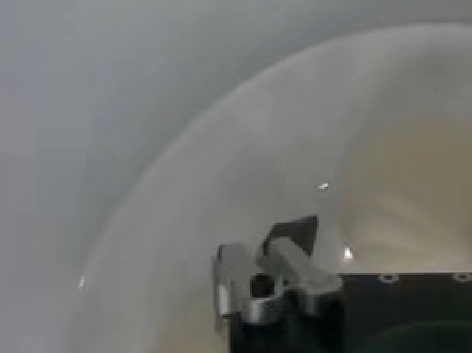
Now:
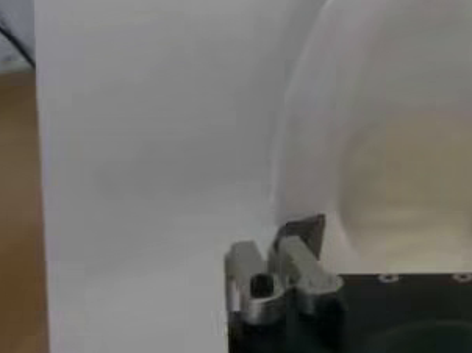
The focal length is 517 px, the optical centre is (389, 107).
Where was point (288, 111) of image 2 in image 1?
[97, 273]
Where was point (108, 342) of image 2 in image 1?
out of view
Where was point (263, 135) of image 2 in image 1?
[79, 283]
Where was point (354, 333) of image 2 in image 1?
on the gripper
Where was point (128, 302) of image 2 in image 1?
out of view
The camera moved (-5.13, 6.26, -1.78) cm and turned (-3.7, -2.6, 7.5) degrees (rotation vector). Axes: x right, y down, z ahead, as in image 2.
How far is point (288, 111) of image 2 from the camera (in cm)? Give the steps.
Match in image 1: (97, 273)
Lens distortion: small
With the camera's turn undone = (97, 273) rotated by (3.7, 2.6, -7.5) degrees = (153, 267)
Disparity in y = 267 - 111 = 156 px
Pixels from centre = 267 - 107 = 160 px
Depth = (focal length * move down - pixels from centre * move ahead) / disparity = (517 * 6.26 - 160 * (-1.78)) / 156 = (3236.42 - (-284.8)) / 156 = 3521.22 / 156 = 22.6 cm
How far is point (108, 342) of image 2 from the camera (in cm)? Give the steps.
Match in image 1: out of view, so can't triangulate
Estimated depth ~ 23.3 cm
